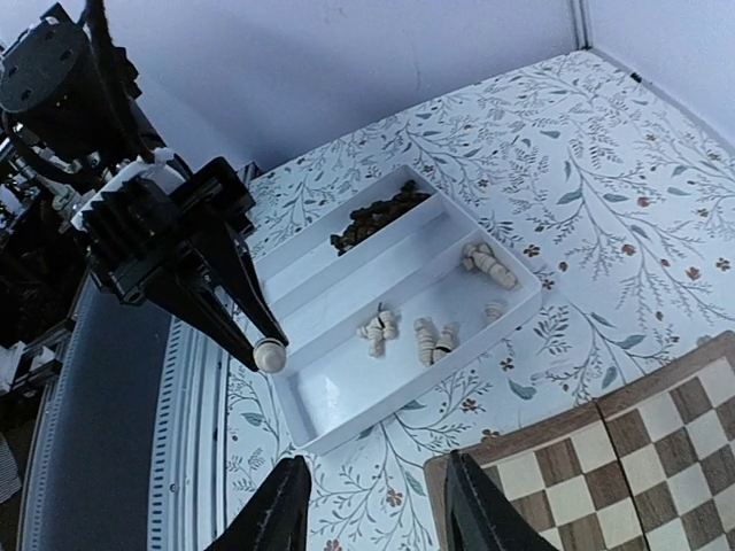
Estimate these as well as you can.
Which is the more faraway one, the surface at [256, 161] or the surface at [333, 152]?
The surface at [256, 161].
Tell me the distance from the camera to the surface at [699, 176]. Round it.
Roughly 14 in.
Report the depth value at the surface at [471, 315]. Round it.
Roughly 15 in.
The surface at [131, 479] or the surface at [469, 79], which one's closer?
The surface at [131, 479].
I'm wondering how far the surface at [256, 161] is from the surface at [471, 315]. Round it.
Roughly 23 in.
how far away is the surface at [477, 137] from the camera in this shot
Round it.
Roughly 21 in.
